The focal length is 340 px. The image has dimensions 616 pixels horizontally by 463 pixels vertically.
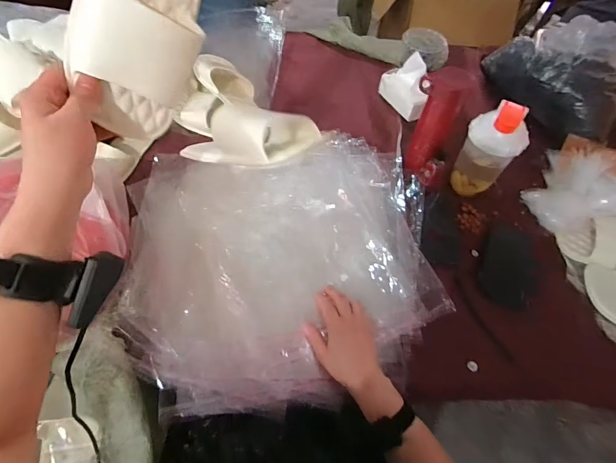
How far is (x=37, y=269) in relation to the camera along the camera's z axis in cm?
28.5

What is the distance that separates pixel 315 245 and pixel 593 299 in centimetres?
52.4

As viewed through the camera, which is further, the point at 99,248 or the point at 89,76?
the point at 99,248

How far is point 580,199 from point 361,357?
0.551 metres

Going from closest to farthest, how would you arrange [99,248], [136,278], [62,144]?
[62,144] → [99,248] → [136,278]

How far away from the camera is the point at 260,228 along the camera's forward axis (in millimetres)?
605

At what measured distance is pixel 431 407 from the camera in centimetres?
67.9

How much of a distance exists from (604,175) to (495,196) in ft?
0.699

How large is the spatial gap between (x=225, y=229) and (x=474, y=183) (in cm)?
53.5

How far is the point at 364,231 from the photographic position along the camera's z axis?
59.5cm

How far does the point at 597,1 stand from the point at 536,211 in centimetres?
123.5

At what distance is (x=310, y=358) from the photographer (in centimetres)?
50.6

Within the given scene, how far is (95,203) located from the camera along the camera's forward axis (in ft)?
1.601

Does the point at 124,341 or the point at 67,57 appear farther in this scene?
the point at 124,341

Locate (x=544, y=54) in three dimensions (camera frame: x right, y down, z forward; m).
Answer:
(0.594, -0.445, 0.852)

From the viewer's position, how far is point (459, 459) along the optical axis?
4.119 feet

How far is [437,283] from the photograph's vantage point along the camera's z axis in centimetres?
55.2

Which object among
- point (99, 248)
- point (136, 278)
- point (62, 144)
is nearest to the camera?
point (62, 144)

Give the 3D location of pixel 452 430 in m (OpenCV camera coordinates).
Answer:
(0.540, 0.746, 1.273)

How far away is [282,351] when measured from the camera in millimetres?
509

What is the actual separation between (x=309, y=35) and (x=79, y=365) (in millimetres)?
1114

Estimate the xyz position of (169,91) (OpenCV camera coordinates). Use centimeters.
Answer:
(-13.6, -13.8, 33.5)
